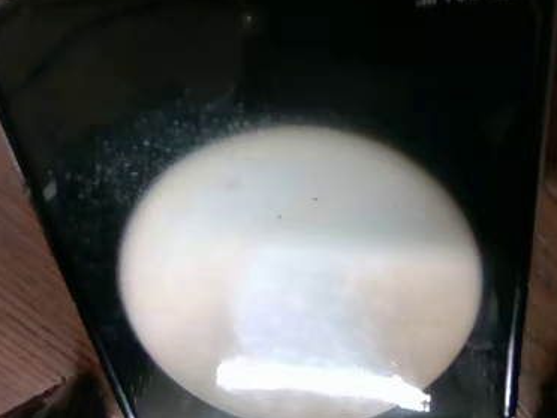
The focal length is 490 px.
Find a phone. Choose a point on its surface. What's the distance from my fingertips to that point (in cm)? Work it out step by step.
Where the fingertips would meet: at (325, 411), depth ≈ 9.5 cm
Phone: at (141, 65), depth ≈ 6.2 cm
Ahead = object depth - fingertip depth = 6.2 - 9.5 = -3.3 cm
Right of the fingertips ≈ -2.3 cm
Down from the fingertips ≈ -5.6 cm
Straight-line distance = sqrt(ahead^2 + right^2 + down^2) = sqrt((-3.3)^2 + (-2.3)^2 + (-5.6)^2) = 6.9 cm
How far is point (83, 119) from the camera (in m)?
0.065
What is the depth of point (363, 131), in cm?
6.4
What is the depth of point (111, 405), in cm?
9.8
